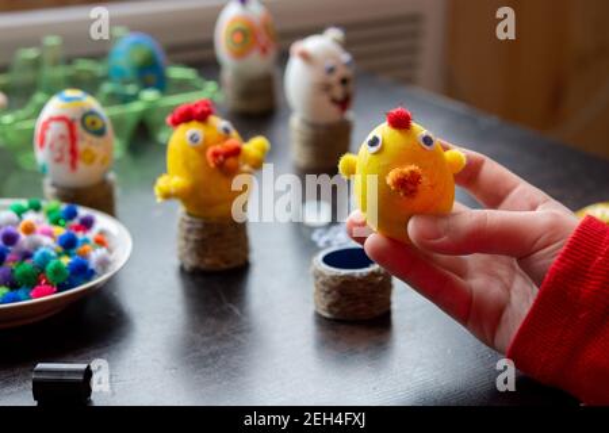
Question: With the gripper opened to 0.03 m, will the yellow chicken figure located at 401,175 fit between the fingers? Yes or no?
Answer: no

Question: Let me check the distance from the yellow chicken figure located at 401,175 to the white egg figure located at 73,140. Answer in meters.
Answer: ~0.242 m

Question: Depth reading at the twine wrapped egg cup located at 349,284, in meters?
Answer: ~0.780 m

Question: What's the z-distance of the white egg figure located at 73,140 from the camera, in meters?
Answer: ~0.867 m

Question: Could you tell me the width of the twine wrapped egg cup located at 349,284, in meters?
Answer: ~0.048 m

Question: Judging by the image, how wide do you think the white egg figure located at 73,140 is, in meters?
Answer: ~0.047 m

